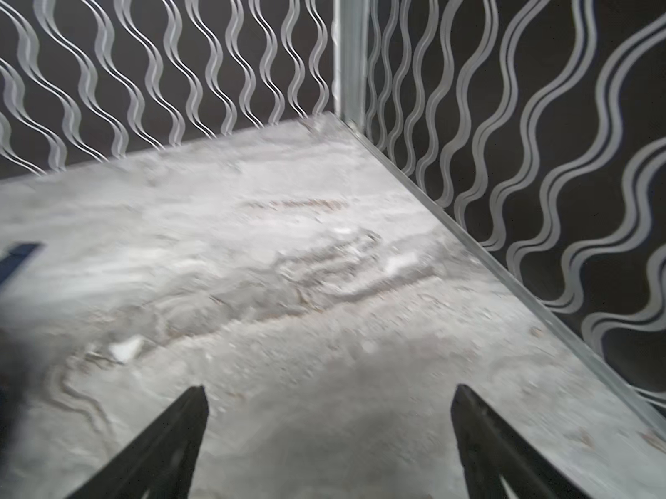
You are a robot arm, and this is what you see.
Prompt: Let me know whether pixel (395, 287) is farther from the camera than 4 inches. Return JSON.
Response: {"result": true}

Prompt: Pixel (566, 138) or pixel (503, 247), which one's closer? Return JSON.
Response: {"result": "pixel (566, 138)"}

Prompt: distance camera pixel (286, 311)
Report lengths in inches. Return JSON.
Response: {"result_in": 8.9}

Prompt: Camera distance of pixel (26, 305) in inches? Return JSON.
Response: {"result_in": 9.2}

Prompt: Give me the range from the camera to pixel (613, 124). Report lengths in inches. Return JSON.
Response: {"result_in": 6.7}

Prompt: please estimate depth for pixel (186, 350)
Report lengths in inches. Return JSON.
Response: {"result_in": 8.1}

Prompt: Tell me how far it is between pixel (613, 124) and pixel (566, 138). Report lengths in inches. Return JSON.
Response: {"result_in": 1.1}

